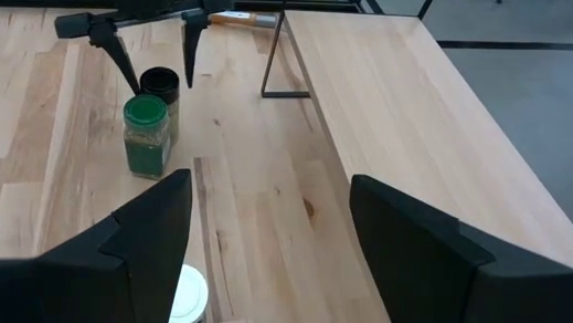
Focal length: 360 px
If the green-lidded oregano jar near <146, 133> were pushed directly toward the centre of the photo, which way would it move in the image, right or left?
right

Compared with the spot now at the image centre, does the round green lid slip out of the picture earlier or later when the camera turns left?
later

